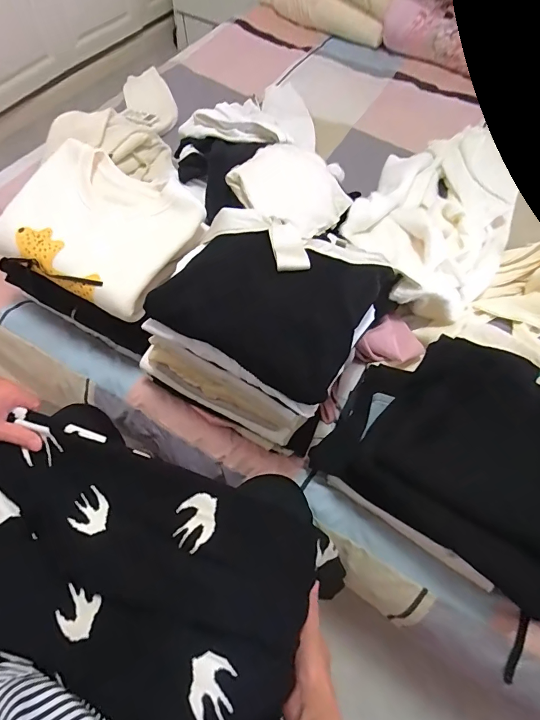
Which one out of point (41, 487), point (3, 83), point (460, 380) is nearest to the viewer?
point (41, 487)

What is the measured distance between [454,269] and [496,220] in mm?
294

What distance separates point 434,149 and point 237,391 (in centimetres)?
93.3

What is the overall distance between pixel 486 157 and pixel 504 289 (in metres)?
0.353

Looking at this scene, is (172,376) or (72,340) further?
(72,340)

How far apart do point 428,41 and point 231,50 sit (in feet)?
2.111

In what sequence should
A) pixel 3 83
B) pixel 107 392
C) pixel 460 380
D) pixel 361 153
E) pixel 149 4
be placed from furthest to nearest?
pixel 149 4 > pixel 3 83 > pixel 361 153 > pixel 107 392 > pixel 460 380

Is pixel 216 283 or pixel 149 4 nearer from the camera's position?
pixel 216 283

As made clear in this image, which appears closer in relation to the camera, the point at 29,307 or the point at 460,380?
the point at 460,380

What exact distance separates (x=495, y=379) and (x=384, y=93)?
1.122 m

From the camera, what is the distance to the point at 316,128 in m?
1.092

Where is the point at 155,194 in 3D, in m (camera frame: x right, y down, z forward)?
(-0.184, -0.267, 0.612)

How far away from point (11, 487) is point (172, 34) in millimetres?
2302

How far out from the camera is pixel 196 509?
439 mm

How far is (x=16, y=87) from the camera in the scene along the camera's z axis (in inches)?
56.45

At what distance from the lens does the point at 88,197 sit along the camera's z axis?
613 millimetres

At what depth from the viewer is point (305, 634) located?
467 mm

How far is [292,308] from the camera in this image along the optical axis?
0.510 metres

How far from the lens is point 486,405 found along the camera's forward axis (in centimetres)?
49.6

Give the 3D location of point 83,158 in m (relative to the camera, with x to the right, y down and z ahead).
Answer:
(-0.304, -0.330, 0.613)

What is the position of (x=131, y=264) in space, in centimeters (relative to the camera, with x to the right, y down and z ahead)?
(-20.5, -14.3, 56.7)

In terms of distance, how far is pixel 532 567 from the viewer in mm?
492

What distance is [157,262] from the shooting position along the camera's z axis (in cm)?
56.9
